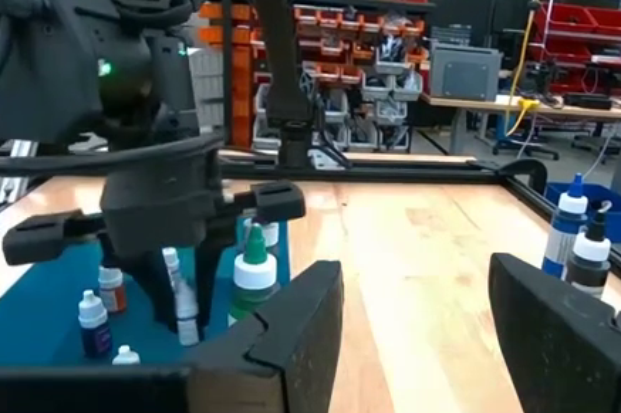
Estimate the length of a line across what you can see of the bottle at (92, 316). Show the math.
True size ≈ 5.2 cm
Opposite edges: (87, 290), (100, 357)
Apparent size = √((100 - 87)² + (357 - 290)²) = 68 px
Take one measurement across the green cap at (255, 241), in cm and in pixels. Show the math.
True size ≈ 2.6 cm
Opposite edges: (255, 224), (255, 264)
Apparent size = 264 - 224 = 40 px
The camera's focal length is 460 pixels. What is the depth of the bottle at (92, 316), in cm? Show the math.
Distance = focal length · true size / apparent size = 460 · 5.2 / 68 = 35.2 cm
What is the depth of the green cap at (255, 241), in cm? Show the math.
Distance = focal length · true size / apparent size = 460 · 2.6 / 40 = 29.9 cm
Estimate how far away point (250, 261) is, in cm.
29.6
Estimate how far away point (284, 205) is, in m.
0.310
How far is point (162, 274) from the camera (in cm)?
30.9
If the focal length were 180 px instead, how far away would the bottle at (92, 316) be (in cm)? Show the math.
Distance = focal length · true size / apparent size = 180 · 5.2 / 68 = 13.8 cm
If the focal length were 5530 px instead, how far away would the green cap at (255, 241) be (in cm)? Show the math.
Distance = focal length · true size / apparent size = 5530 · 2.6 / 40 = 359.4 cm
